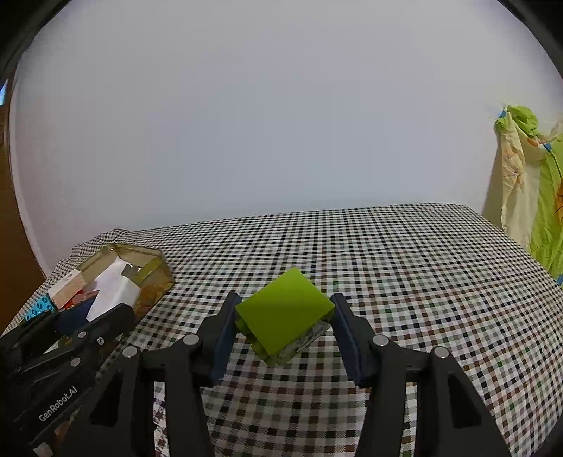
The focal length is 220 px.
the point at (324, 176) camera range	43.1 cm.
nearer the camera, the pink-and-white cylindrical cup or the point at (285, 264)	Not found.
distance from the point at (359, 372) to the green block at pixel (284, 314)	4.5 cm.
